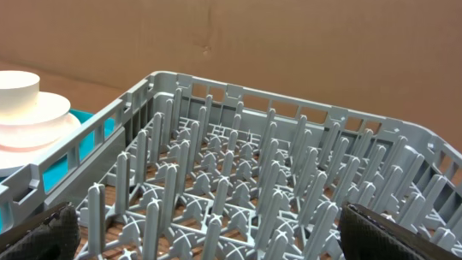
Should the gripper move right or left so that it ends up farther from the white bowl at (29,131)? Right
Hey, if I nudge the gripper 400 millimeters forward, are the fingertips going to end up short of the white bowl at (29,131)? Nope
